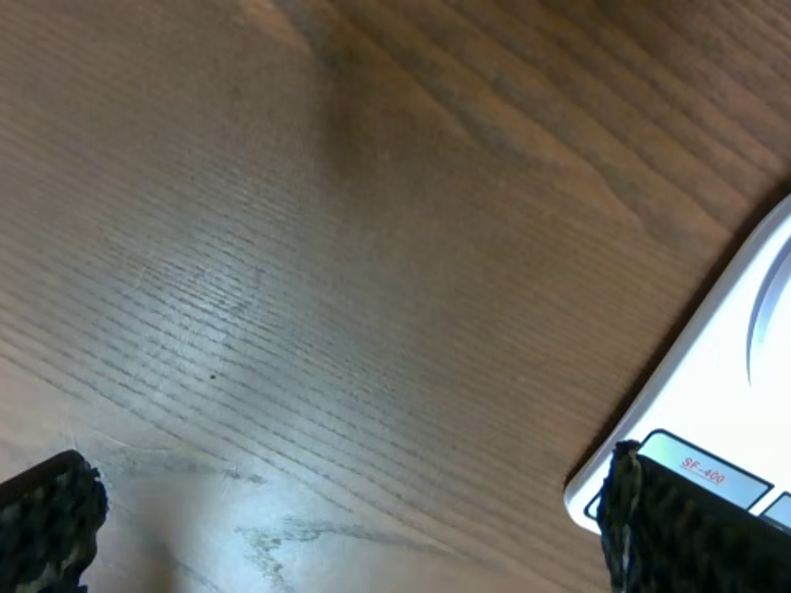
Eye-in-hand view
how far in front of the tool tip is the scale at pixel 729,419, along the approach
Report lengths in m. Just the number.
0.113

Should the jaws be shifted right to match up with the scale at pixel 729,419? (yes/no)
Yes.

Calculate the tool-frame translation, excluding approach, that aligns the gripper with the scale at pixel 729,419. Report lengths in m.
right 0.163; down 0.076

